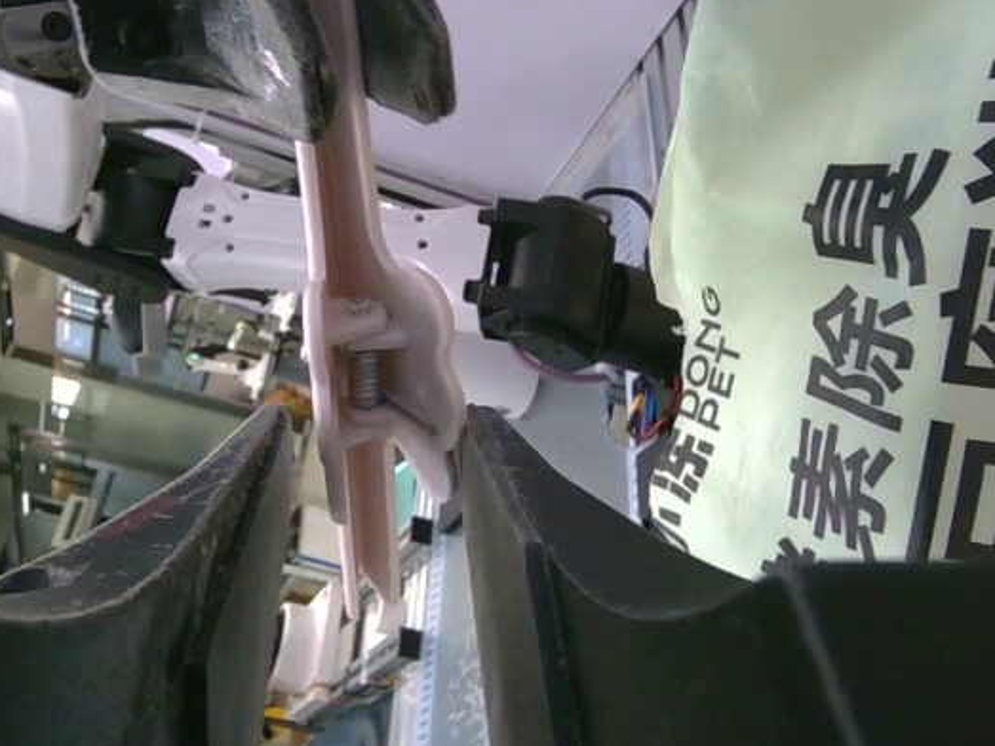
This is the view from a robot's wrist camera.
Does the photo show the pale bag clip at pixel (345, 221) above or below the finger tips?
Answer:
above
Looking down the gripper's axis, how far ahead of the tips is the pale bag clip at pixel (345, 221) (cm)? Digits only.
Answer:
0.6
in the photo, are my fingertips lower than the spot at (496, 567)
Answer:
no
